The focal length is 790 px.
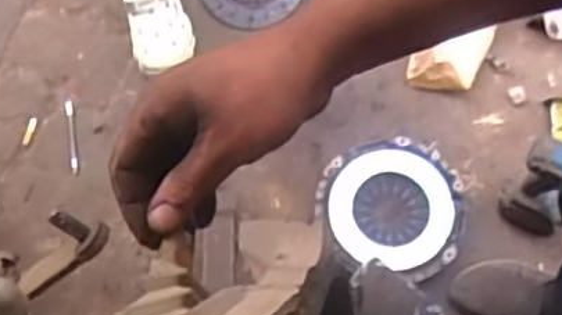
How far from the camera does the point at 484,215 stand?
1.373 metres

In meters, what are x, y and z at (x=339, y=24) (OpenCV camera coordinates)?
(0.031, -0.072, 0.424)

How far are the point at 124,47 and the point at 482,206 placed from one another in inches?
27.55

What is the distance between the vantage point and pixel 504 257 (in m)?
1.349

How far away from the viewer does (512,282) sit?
1330mm

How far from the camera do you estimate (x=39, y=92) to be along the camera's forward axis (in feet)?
4.721

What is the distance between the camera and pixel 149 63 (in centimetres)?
139.7

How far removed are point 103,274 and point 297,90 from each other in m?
1.002

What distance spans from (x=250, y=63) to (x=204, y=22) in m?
1.045

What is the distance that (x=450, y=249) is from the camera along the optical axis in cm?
135.4

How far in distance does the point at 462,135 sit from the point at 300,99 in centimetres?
105.2

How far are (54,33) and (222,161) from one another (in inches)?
43.97

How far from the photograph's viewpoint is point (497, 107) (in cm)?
145.0

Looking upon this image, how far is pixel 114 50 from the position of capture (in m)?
1.449

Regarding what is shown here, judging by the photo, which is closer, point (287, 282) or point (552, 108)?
point (287, 282)

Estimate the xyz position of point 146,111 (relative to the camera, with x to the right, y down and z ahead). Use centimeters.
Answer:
(-7.6, -2.6, 44.7)

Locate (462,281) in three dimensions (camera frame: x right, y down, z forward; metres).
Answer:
(0.307, 0.208, 1.340)

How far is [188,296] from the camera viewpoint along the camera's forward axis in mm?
435

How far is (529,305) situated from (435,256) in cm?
17.2

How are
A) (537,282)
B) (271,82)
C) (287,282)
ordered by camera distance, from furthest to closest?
(537,282) → (271,82) → (287,282)

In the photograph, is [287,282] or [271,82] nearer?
[287,282]

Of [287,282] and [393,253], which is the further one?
[393,253]

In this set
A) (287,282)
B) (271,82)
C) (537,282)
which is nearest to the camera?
(287,282)
